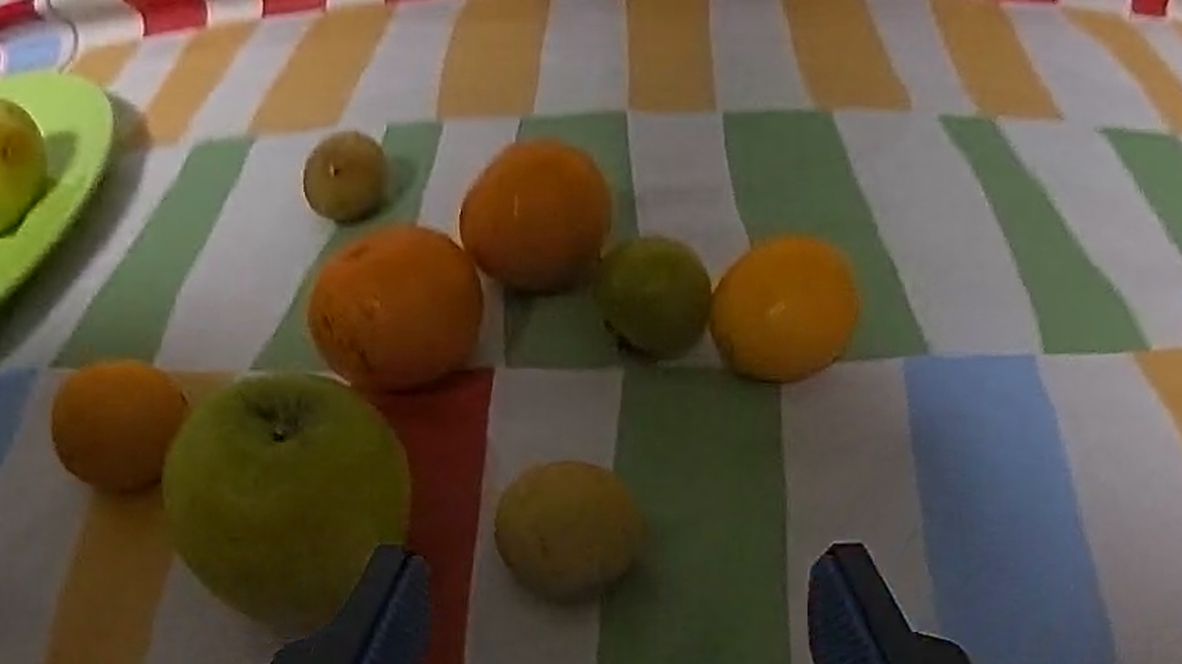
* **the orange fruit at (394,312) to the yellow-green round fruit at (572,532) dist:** 6.4 cm
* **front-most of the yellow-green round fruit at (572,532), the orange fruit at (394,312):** The yellow-green round fruit
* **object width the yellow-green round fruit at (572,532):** 2.8 cm
